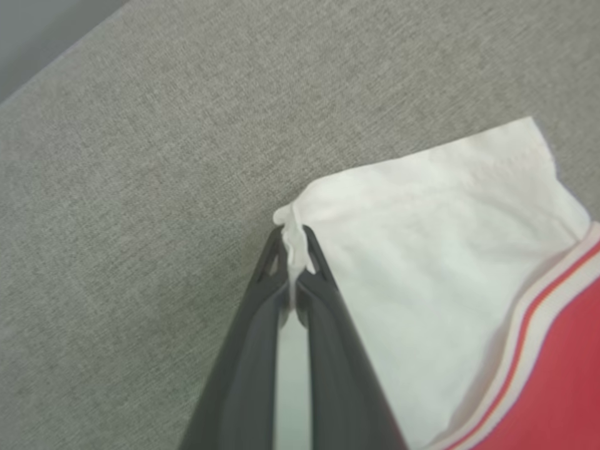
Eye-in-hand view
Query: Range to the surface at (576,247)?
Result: Roughly 120 millimetres from the viewpoint.
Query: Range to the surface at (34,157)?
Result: Roughly 123 millimetres from the viewpoint.
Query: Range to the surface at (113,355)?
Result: Roughly 118 millimetres from the viewpoint.
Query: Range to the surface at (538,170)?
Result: Roughly 120 millimetres from the viewpoint.
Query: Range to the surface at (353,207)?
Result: Roughly 121 millimetres from the viewpoint.
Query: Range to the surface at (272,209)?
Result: Roughly 120 millimetres from the viewpoint.
